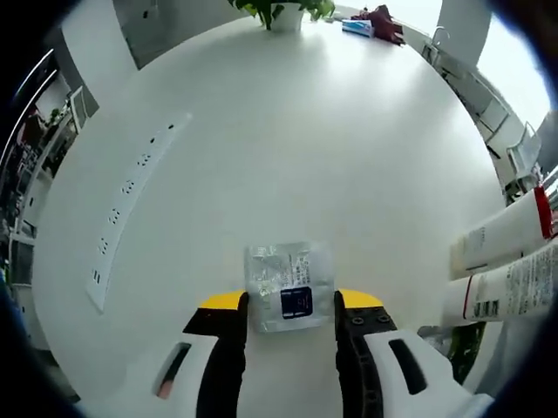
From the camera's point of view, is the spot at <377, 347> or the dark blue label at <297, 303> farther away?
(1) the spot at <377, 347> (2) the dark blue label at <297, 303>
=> 2
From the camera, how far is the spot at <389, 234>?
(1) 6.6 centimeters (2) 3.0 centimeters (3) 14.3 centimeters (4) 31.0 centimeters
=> 3
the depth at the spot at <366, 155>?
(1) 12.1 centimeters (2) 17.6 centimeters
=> 2
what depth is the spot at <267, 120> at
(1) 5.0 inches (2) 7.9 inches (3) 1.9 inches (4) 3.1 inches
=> 2
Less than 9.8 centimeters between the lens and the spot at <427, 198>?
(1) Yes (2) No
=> 2
